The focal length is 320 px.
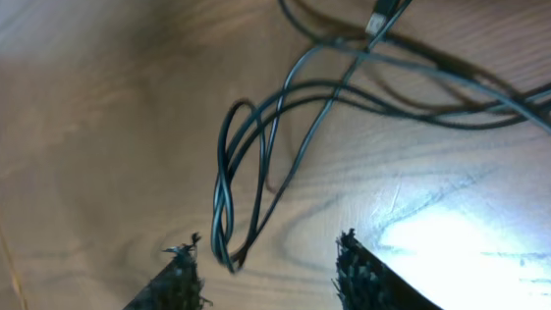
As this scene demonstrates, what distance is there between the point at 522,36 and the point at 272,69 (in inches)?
6.99

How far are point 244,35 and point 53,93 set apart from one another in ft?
1.25

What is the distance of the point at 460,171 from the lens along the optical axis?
0.23 metres

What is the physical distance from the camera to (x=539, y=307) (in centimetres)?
22.5

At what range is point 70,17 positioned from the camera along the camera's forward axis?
43.1cm

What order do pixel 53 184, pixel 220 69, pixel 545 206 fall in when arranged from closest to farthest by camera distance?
pixel 545 206 < pixel 220 69 < pixel 53 184

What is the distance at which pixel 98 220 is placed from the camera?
49.4 centimetres

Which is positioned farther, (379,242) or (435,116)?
(379,242)

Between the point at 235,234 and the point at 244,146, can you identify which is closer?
the point at 244,146

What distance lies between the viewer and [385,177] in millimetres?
261

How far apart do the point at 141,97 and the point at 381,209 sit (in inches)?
11.96

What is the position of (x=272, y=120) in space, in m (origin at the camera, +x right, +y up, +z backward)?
(-0.003, 0.033, -0.302)

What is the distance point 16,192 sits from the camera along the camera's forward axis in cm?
64.4

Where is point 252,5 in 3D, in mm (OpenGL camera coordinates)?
(-21, 136, -290)

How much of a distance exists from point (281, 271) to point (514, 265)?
0.20 m

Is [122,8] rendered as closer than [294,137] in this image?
No

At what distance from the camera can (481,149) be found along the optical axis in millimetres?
225

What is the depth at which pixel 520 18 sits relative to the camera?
0.667 ft

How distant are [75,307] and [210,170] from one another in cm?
50.3

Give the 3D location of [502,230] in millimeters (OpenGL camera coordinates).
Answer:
(157, -52, -228)

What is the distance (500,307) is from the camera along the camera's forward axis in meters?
0.24

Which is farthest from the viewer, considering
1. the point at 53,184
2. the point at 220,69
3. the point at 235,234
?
the point at 53,184
